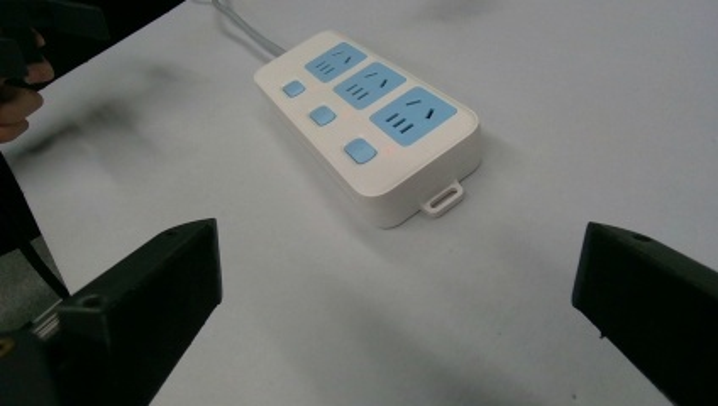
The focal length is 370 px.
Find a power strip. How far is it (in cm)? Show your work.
Location: (390, 134)
Edge pixels: (324, 164), (424, 83)
Apparent size = sqrt((424 - 324)**2 + (164 - 83)**2) = 129 px
Physical size ~ 7.1 cm
Distance from the camera = focal length * physical size / apparent size = 370 * 7.1 / 129 = 20.4 cm
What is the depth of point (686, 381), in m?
0.065
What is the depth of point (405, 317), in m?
0.157
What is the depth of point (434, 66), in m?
0.257
